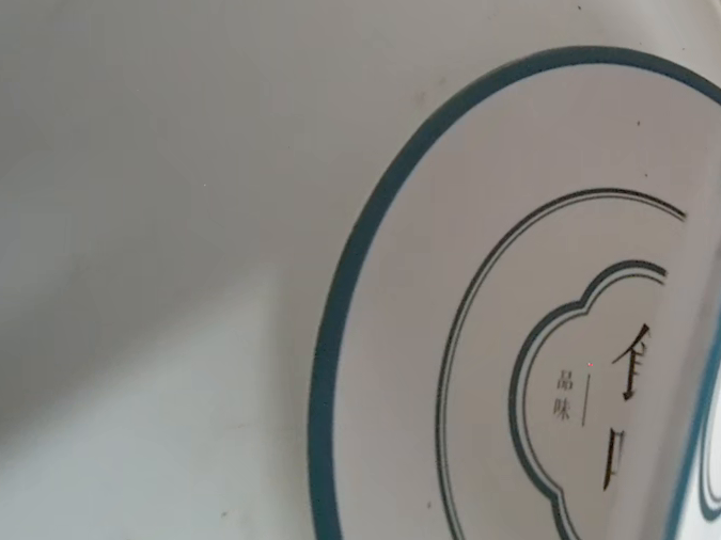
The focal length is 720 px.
Distance of pixel [21, 67] from the lens, in cm? about 15.8 centimetres
Depth estimate for pixel [237, 282], please. Give it in cm. about 16.6 centimetres
is the camera less than 40 centimetres away from pixel [481, 530] yes
At what distance from the camera does pixel [389, 105] appear, in cm? about 18.0 centimetres
Say whether pixel [327, 168] is located less than 23 centimetres from the camera that shot this. yes
